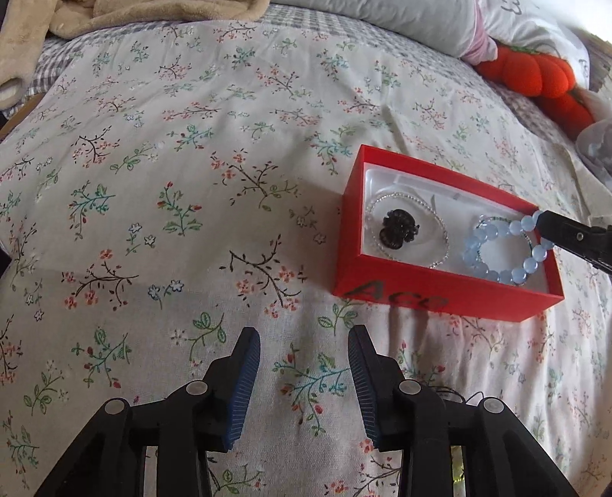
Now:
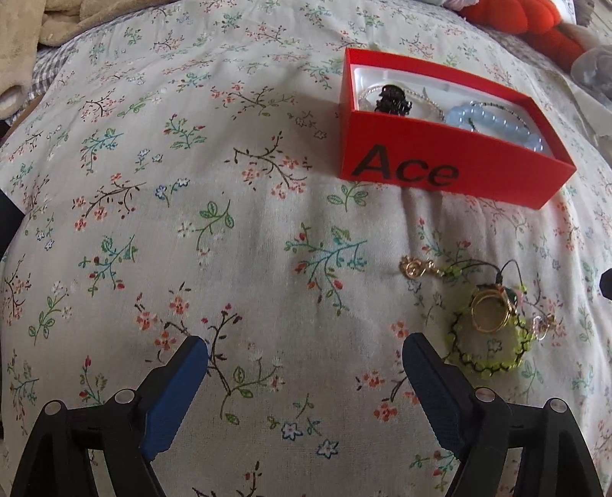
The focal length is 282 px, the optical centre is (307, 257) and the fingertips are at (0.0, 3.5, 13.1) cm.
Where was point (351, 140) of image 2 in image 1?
[351, 273]
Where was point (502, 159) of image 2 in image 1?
[493, 295]
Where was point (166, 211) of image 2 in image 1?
[159, 313]
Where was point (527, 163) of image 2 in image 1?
[517, 297]
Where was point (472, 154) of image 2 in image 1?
[465, 291]
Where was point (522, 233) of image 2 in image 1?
[496, 352]
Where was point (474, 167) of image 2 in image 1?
[463, 300]
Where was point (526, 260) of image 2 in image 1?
[494, 378]
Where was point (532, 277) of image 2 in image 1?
[496, 394]
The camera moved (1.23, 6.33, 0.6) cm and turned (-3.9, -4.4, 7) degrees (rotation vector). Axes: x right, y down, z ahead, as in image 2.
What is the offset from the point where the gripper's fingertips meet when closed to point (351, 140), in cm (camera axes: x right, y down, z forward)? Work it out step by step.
In image 1: (351, 273)
Lens distortion: too large to triangulate
Depth by eye ≈ 15.3 cm
Right of the camera ≈ 2.6 cm
Down from the camera ≈ -6.8 cm
From the fingertips = (right, down, depth) - fingertips = (2.6, -6.8, 15.3) - (0.0, 3.5, 13.1) = (2.6, -10.3, 2.2) cm
Between the fingers? no
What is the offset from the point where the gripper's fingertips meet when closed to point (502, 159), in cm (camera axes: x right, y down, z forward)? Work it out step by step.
In image 1: (493, 295)
Lens distortion: too large to triangulate
Depth by eye ≈ 14.4 cm
Right of the camera ≈ 12.8 cm
Down from the camera ≈ -6.4 cm
From the fingertips = (right, down, depth) - fingertips = (12.8, -6.4, 14.4) - (0.0, 3.5, 13.1) = (12.8, -9.9, 1.3) cm
Between the fingers? no
